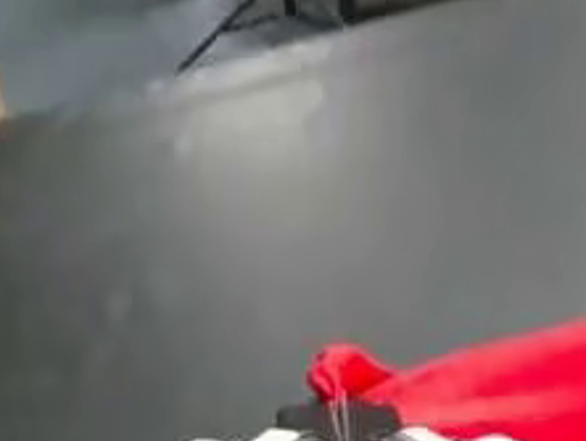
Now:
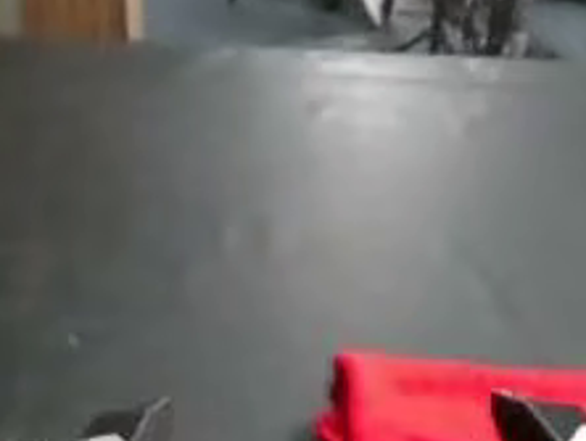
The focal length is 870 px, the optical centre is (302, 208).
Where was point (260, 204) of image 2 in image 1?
[135, 264]
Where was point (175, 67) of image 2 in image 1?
[28, 139]
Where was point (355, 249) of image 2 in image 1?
[228, 283]
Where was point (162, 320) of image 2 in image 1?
[73, 411]
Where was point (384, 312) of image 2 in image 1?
[264, 339]
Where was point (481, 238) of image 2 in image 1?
[337, 236]
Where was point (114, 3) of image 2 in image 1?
out of view
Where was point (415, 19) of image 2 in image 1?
out of view
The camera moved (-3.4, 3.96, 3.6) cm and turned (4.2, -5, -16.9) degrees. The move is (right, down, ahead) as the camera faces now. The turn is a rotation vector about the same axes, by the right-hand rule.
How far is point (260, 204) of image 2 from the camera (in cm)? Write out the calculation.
Match in image 1: (135, 264)
Lens distortion: small
With the camera's turn undone = (135, 264) rotated by (-4.2, 5, 16.9) degrees = (193, 287)
Shift in y = 287 - 204 = 83 px
Pixels from centre = 287 - 208 = 79 px
Depth = (focal length * move down - pixels from centre * move ahead) / shift = (870 * 3.96 - 79 * 3.6) / 83 = (3445.2 - 284.4) / 83 = 3160.8 / 83 = 38.1 cm
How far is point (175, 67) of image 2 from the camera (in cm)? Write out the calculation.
Match in image 1: (28, 139)
Lens distortion: small
With the camera's turn undone = (28, 139) rotated by (-4.2, 5, 16.9) degrees = (131, 139)
Shift in y = 139 - 67 = 72 px
Pixels from centre = 139 - 208 = -69 px
Depth = (focal length * move down - pixels from centre * move ahead) / shift = (870 * 3.96 - (-69) * 3.6) / 72 = (3445.2 - (-248.4)) / 72 = 3693.6 / 72 = 51.3 cm
